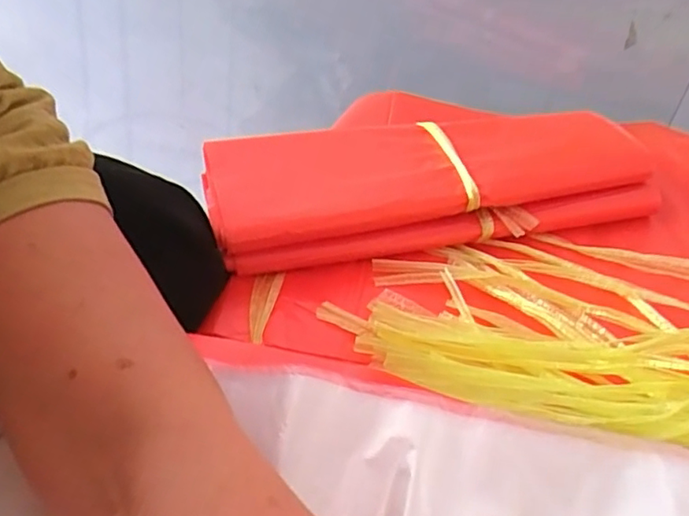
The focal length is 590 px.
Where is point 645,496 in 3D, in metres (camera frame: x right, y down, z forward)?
(0.102, 0.081, 0.201)

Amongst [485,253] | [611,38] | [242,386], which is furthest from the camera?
[611,38]

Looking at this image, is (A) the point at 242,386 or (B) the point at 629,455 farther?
(A) the point at 242,386

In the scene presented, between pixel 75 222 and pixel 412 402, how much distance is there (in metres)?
0.161

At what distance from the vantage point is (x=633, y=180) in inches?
19.46

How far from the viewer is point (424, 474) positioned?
21.5 centimetres

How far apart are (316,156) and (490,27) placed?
0.522 metres

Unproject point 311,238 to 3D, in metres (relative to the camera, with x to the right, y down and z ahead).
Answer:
(-0.024, -0.014, 0.422)

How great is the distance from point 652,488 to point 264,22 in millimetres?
872

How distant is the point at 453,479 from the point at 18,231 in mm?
195

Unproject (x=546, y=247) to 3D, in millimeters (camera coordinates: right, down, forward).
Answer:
(159, -8, 466)

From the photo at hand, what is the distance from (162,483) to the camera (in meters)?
0.165

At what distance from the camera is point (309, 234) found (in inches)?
16.47

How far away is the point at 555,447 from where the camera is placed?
220 millimetres

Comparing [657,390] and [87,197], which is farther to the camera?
[657,390]

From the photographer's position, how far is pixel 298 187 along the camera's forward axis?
0.427m

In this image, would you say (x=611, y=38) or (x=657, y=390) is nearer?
(x=657, y=390)

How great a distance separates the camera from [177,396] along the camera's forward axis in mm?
191

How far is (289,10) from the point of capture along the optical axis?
872 millimetres

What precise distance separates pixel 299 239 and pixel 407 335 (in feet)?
0.352

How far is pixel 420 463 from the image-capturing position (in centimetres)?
21.7

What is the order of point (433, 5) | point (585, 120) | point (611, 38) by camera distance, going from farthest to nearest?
point (433, 5) > point (611, 38) > point (585, 120)

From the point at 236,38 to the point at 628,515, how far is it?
3.071 feet
